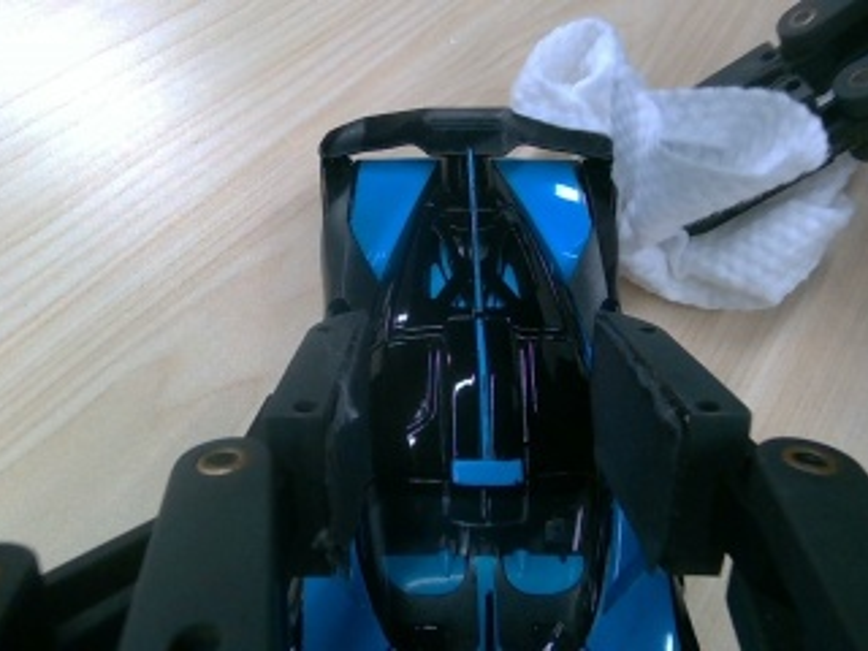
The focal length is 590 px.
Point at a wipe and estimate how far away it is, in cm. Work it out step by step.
Pixel: (679, 174)
Opposite edges: (630, 278), (707, 87)
Apparent size = sqrt((707 - 630)**2 + (278 - 87)**2) = 206 px
Real size ~ 4.7 cm
Distance from the camera = focal length * real size / apparent size = 590 * 4.7 / 206 = 13.5 cm
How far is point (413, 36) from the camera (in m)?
0.21
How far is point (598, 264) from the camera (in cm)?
11.2
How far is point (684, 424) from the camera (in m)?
0.07
